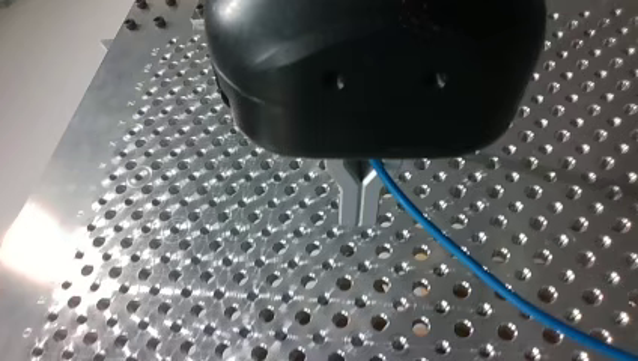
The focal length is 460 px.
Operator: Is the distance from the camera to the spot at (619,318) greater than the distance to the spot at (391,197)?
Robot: No
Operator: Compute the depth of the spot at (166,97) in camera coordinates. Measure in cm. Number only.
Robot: 35.6
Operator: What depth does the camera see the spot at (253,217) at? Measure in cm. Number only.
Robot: 28.4
